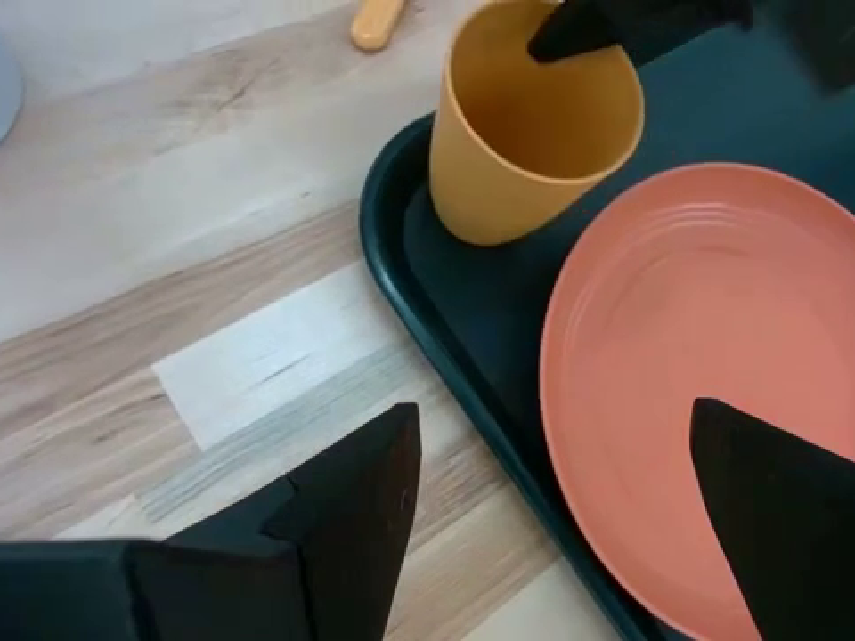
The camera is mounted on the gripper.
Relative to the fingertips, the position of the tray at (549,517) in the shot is lower.
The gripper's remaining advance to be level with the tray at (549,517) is 0.123 m.
